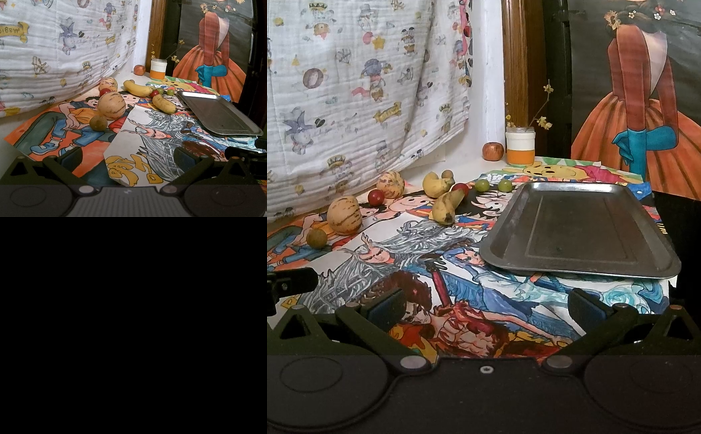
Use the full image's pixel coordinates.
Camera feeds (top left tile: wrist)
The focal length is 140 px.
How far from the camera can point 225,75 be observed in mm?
881

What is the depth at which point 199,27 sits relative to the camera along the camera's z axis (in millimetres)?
810

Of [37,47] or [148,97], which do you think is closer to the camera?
[37,47]

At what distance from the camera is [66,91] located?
263 millimetres

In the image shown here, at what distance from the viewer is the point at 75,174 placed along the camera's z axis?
13.5 cm

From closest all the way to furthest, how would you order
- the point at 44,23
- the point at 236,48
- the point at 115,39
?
the point at 44,23 < the point at 115,39 < the point at 236,48

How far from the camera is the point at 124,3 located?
0.383 m

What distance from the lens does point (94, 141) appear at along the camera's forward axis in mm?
197

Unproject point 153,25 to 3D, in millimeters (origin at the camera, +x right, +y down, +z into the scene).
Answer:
(116, -464, 702)

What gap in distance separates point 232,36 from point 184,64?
46.1 cm

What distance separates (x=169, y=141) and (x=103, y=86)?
0.245 metres

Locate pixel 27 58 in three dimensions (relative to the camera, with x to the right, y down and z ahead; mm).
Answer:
(-150, -75, 154)

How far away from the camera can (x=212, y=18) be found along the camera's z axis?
2.469 feet

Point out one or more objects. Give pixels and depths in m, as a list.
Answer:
- round melon [112,105]: 0.244 m
- small green fruit [98,122]: 0.216 m

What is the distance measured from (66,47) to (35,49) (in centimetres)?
7.4

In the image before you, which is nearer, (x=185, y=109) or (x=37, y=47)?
(x=37, y=47)

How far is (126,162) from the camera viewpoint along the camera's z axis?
6.14 inches

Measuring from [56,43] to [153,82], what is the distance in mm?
490
